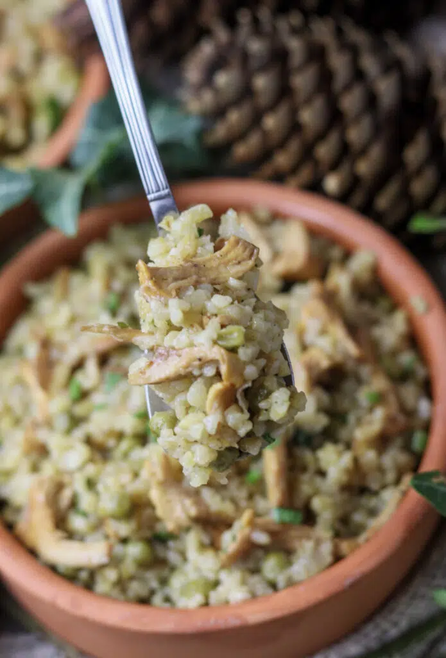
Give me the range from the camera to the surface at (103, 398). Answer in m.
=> Roughly 0.386 metres from the viewpoint.
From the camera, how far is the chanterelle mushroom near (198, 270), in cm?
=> Roughly 31.2 centimetres from the viewpoint.
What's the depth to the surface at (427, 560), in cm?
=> Around 37.9 centimetres.
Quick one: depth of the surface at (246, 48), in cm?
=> Its depth is about 43.2 centimetres.
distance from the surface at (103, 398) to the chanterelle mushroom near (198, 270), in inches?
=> About 3.5 inches, straight-line.
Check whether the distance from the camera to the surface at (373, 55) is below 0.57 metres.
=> Yes.
